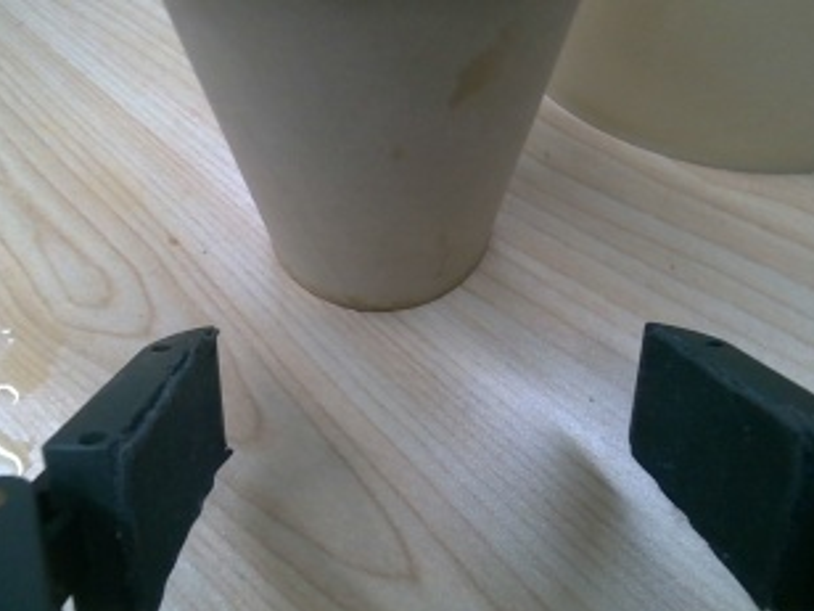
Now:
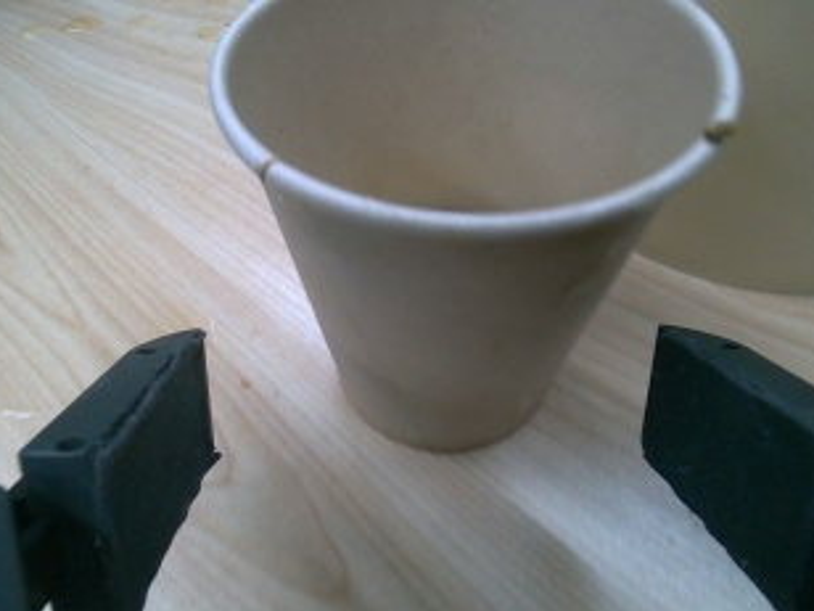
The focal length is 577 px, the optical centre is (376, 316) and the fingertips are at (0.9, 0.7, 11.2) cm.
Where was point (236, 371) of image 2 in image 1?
[164, 228]
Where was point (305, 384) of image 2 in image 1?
[235, 243]
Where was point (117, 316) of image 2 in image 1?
[44, 172]
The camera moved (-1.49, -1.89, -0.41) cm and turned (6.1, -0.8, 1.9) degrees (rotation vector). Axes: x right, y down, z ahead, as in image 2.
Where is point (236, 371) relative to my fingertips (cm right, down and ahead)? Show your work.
Same point in image 1: (164, 228)
Lens distortion: small
With the camera's turn undone = (164, 228) rotated by (-6.1, 0.8, -1.9) degrees = (173, 297)
Shift in y = 297 - 371 = -74 px
Pixels from centre = 297 - 316 = -19 px
Depth = (focal length × move down - pixels from centre × move ahead) / shift = (577 × (-1.89) - (-19) × (-0.41)) / (-74) = (-1090.53 - 7.79) / (-74) = -1098.32 / (-74) = 14.8 cm
Right of the camera = (x - centre x) × depth / focal length = (236 - 376) × 14.8 / 577 = -3.6 cm
Down from the camera = (y - centre y) × depth / focal length = (371 - 316) × 14.8 / 577 = 1.4 cm
Offset = (right, down, depth) - fingertips = (-3.6, 1.4, 14.8) - (0.9, 0.7, 11.2) = (-4.5, 0.7, 3.6) cm
If I closed now, would that point be between the fingertips? no
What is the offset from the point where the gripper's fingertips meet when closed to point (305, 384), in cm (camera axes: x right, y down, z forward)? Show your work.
Same point in image 1: (235, 243)
Lens distortion: small
With the camera's turn undone = (235, 243) rotated by (-6.1, 0.8, -1.9) degrees = (243, 309)
Shift in y = 309 - 384 = -75 px
Pixels from centre = 309 - 316 = -7 px
Depth = (focal length × move down - pixels from centre × move ahead) / shift = (577 × (-1.89) - (-7) × (-0.41)) / (-75) = (-1090.53 - 2.87) / (-75) = -1093.4 / (-75) = 14.6 cm
Right of the camera = (x - centre x) × depth / focal length = (305 - 376) × 14.6 / 577 = -1.8 cm
Down from the camera = (y - centre y) × depth / focal length = (384 - 316) × 14.6 / 577 = 1.7 cm
Offset = (right, down, depth) - fingertips = (-1.8, 1.7, 14.6) - (0.9, 0.7, 11.2) = (-2.7, 1.0, 3.4) cm
If I closed now, would that point be between the fingertips? no
